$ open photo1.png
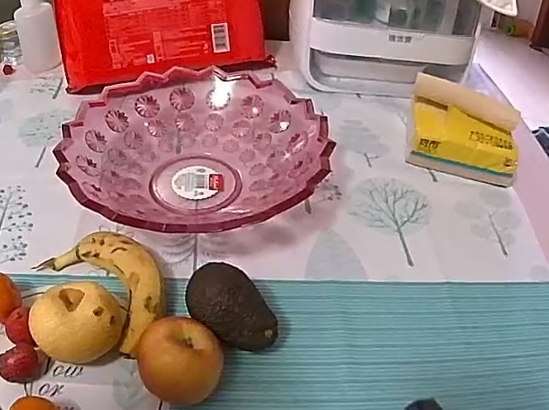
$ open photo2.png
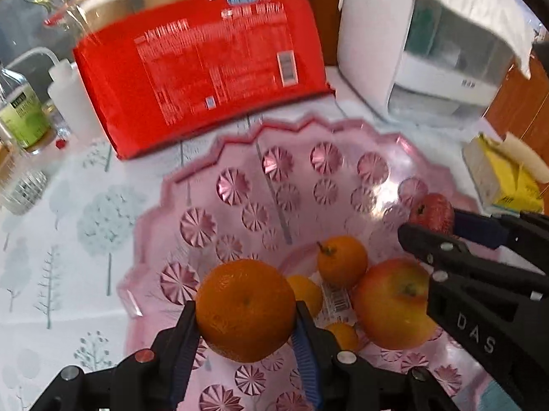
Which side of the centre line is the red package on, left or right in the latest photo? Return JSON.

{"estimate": "left"}

